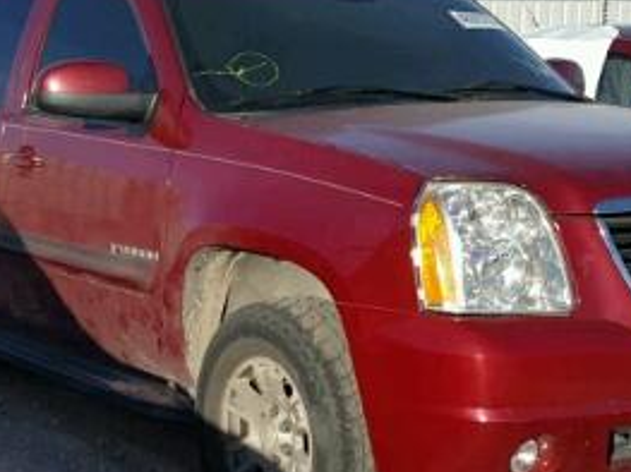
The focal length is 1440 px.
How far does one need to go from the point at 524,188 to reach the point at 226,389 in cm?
115

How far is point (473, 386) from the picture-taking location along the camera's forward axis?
141 inches

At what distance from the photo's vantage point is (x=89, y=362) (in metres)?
5.12

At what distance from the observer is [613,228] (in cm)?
376

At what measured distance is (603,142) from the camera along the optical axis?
13.6ft

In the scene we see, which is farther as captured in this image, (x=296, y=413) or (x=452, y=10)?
(x=452, y=10)

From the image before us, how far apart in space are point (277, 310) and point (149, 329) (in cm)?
78

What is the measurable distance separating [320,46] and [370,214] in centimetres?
132

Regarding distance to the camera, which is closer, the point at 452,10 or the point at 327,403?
the point at 327,403

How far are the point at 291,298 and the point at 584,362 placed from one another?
0.92m

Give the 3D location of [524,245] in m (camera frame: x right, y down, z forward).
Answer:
(0.54, 0.02, 3.72)

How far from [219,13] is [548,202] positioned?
1.72 meters

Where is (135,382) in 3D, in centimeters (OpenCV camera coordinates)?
(-60, 49, 484)

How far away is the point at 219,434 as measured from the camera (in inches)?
172

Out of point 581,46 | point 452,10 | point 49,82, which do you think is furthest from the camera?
point 581,46

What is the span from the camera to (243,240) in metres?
4.19

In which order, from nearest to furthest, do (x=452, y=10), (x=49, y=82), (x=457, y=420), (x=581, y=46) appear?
(x=457, y=420)
(x=49, y=82)
(x=452, y=10)
(x=581, y=46)

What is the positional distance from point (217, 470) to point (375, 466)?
70 centimetres

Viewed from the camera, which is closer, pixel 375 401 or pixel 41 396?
pixel 375 401

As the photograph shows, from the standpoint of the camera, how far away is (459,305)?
366 cm

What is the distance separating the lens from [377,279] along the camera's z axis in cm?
376

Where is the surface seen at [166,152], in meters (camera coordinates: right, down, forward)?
(-0.47, -0.27, 4.59)

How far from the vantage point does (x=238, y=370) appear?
4.27 m
